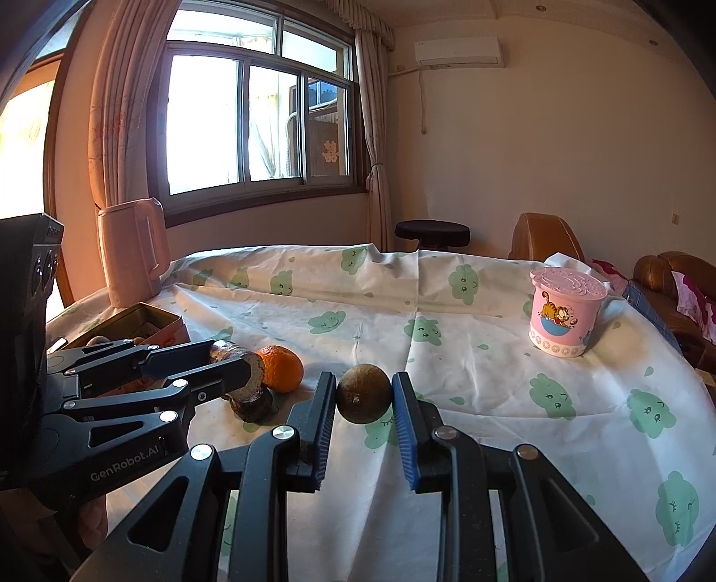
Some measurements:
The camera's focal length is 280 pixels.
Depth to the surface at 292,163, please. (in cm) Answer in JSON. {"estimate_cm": 173.4}
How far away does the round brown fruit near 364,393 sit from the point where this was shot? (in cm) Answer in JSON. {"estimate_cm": 11.1}
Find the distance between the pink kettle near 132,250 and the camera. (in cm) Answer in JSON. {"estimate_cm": 40.7}
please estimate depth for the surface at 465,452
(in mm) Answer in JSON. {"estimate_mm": 67}
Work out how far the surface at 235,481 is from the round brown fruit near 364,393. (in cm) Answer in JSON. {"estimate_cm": 6.3}
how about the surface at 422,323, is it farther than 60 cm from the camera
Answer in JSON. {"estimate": false}
